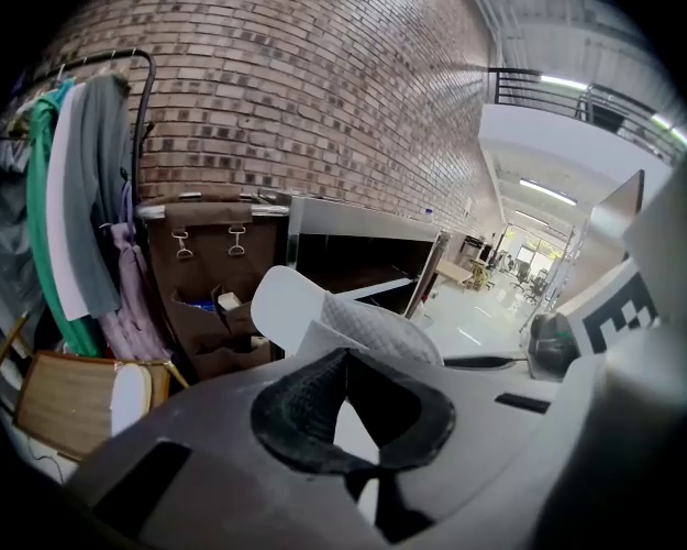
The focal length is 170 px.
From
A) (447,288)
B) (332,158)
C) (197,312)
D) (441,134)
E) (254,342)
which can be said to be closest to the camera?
(197,312)

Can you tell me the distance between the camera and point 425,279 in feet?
3.399

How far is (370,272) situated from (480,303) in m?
3.254

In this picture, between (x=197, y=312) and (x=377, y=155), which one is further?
(x=377, y=155)

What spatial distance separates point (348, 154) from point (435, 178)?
1114 mm

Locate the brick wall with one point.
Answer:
(299, 92)

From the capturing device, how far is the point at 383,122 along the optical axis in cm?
80.9

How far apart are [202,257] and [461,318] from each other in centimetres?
282.4

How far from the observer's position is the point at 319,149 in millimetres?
714

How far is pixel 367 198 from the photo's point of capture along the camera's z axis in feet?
3.444

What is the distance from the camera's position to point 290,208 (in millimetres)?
311

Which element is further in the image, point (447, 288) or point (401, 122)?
point (447, 288)

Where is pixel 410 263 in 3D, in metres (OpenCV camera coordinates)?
(0.389, -0.067, 0.920)

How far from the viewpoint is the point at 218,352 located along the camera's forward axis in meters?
0.371

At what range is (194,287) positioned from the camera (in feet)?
0.924

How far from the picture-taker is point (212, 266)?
0.289 metres

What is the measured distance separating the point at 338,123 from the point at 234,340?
3.443 ft

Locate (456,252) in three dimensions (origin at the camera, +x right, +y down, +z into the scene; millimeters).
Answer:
(2248, -443, 2901)
